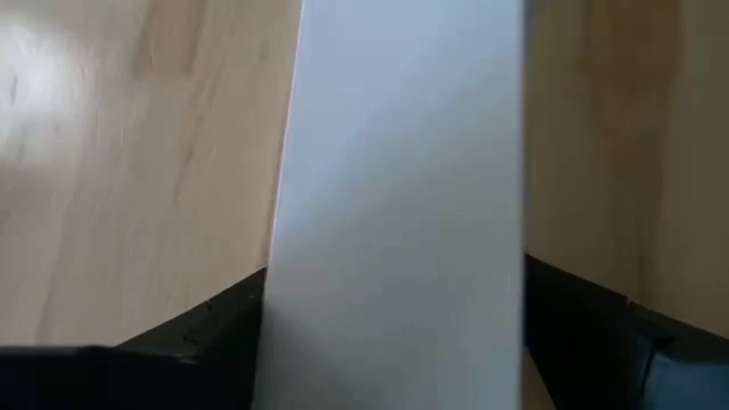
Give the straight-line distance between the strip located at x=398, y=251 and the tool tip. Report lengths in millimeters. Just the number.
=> 32
